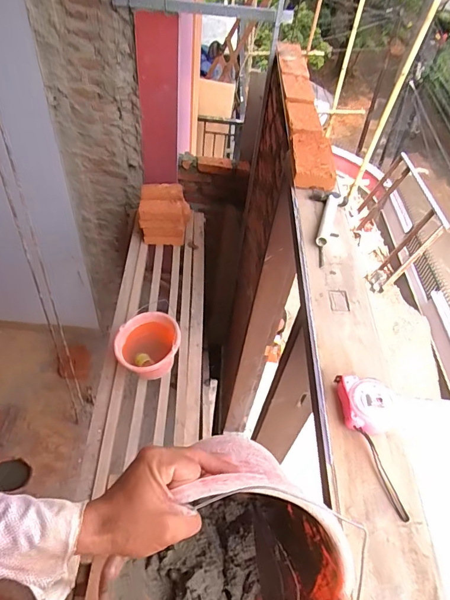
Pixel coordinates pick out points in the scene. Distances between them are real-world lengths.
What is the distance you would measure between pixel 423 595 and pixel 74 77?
234.0cm

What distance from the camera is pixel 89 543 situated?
0.340 meters

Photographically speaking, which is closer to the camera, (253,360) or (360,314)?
(360,314)

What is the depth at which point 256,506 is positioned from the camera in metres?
0.538

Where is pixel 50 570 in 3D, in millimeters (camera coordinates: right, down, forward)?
(-145, 225, 342)

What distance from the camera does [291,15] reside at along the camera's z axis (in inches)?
68.26

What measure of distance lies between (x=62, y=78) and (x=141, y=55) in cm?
44.8

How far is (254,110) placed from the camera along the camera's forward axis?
219.9 cm

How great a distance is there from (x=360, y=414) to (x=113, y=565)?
1.303 ft

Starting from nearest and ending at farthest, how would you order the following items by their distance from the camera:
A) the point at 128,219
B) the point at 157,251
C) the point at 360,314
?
1. the point at 360,314
2. the point at 157,251
3. the point at 128,219

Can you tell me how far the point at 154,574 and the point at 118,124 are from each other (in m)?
2.203

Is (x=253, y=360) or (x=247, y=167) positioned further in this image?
(x=247, y=167)

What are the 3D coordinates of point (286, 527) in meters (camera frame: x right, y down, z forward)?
(0.076, 0.278, 0.502)

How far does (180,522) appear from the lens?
0.344m

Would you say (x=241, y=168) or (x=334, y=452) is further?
(x=241, y=168)

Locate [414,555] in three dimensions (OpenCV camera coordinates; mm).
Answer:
(247, 334, 538)

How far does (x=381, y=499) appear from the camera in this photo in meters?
0.581

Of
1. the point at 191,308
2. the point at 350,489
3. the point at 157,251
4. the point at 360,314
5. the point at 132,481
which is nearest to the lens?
the point at 132,481

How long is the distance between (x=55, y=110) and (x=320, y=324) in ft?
7.037

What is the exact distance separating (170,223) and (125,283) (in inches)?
19.59

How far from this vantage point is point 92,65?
201.8 cm

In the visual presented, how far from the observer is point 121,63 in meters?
2.013

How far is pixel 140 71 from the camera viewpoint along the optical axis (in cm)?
196.5
